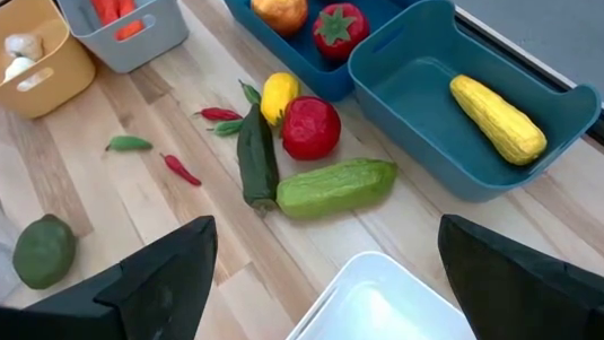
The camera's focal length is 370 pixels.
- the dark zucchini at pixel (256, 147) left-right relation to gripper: left
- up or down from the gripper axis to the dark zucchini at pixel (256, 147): down
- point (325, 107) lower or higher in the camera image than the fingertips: higher
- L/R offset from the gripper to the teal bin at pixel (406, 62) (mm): right: 123
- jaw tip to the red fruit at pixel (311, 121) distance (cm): 27.4
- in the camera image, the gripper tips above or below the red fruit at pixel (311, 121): below
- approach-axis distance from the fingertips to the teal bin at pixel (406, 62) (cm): 36.9
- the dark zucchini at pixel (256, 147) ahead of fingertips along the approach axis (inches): 11.6
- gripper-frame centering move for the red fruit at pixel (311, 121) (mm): right: 4 and down: 29
